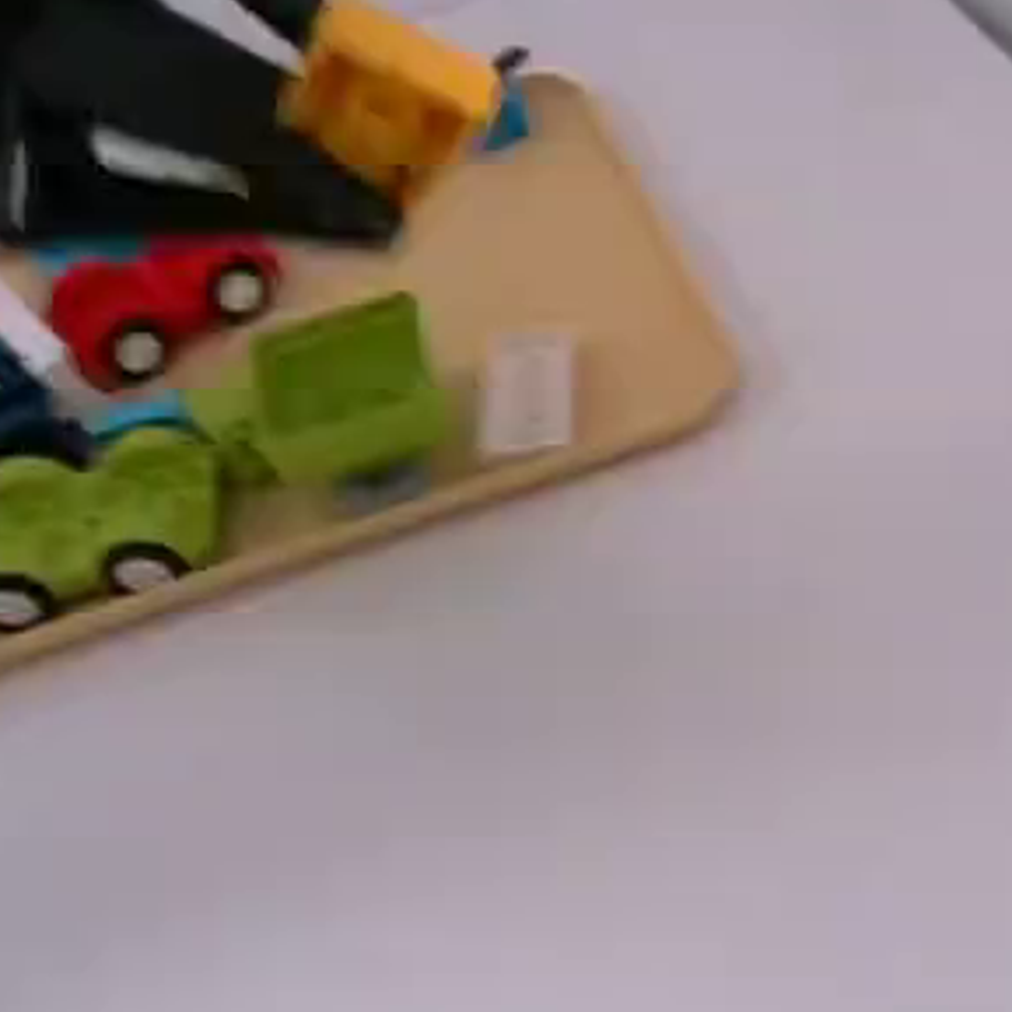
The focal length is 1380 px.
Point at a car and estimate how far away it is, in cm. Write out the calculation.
Pixel: (127, 316)
Edge pixels: (60, 339), (283, 265)
Size in pixels = √((283 − 60)² + (339 − 265)²) = 235 px
Real size ≈ 9.4 cm
Depth = focal length × real size ÷ size in pixels = 1380 × 9.4 ÷ 235 = 55.2 cm
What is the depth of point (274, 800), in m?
0.41
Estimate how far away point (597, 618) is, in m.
0.44
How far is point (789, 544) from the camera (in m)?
0.44
